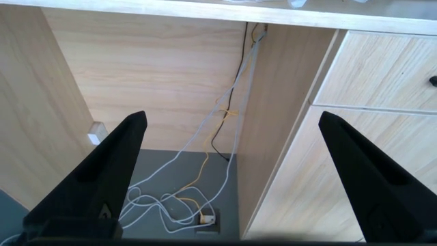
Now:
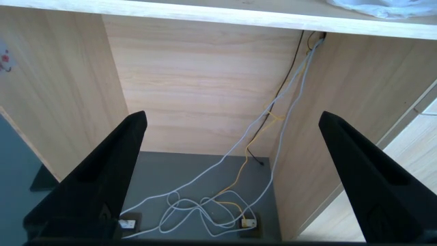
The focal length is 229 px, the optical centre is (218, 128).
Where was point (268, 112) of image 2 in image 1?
[226, 107]
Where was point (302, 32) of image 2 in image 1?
[246, 24]
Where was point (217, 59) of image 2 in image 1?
[165, 53]
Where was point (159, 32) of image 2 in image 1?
[102, 26]
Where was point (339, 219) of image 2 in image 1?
[281, 214]
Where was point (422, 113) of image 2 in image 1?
[312, 104]
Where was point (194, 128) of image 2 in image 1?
[155, 123]
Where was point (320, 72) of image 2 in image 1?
[263, 65]
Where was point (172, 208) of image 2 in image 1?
[131, 204]
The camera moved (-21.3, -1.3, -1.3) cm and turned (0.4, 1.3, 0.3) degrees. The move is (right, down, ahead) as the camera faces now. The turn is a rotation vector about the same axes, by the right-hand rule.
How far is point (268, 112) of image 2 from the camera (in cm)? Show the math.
In image 1: (226, 107)
Lens distortion: small
Corrected for the turn = (226, 107) rotated by (-0.4, -1.3, -0.3) degrees = (221, 109)
Shift in x = 221 − 268 = -47 px
Pixels from centre = 221 − 218 = 3 px
Depth = (focal length × move right − pixels from centre × move ahead) ÷ shift = (229 × (-21.3) − 3 × (-1.3)) ÷ (-47) = (-4877.7 − (-3.9)) ÷ (-47) = -4873.8 ÷ (-47) = 103.7 cm
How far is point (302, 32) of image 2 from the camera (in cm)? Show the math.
In image 1: (246, 24)
Lens distortion: small
Corrected for the turn = (246, 24) rotated by (-0.4, -1.3, -0.3) degrees = (240, 26)
Shift in x = 240 − 302 = -62 px
Pixels from centre = 240 − 218 = 22 px
Depth = (focal length × move right − pixels from centre × move ahead) ÷ shift = (229 × (-21.3) − 22 × (-1.3)) ÷ (-62) = (-4877.7 − (-28.6)) ÷ (-62) = -4849.1 ÷ (-62) = 78.2 cm
